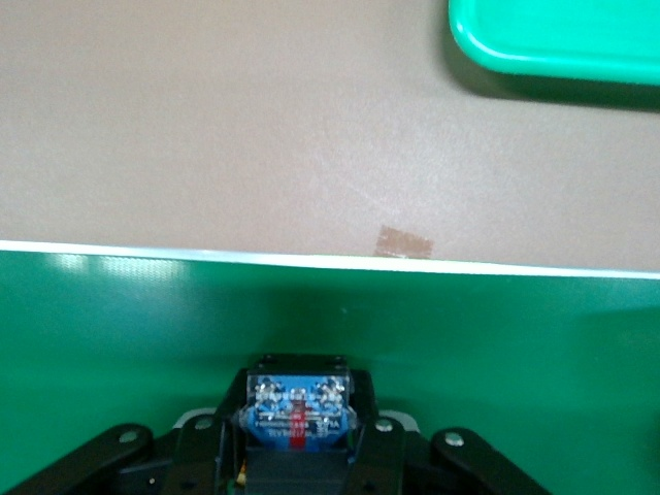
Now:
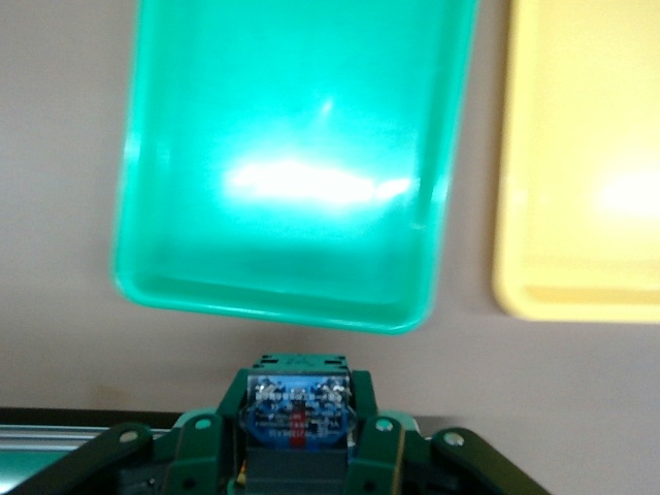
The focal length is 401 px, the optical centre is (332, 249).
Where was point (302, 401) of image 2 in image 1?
moved
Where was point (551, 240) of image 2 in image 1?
out of view
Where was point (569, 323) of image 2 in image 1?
out of view
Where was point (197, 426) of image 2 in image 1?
on the gripper
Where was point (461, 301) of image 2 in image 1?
out of view
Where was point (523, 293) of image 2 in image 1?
out of view
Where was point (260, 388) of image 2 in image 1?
moved
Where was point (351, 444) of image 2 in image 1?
moved
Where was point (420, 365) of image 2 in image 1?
out of view
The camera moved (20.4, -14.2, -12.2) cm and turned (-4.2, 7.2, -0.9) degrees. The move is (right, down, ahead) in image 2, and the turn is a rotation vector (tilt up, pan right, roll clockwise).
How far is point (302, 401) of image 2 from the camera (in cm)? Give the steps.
In image 1: it moved, so can't triangulate
Depth ≈ 12.8 cm
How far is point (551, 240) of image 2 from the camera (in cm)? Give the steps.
In image 1: out of view, so can't triangulate
Depth ≈ 35.4 cm
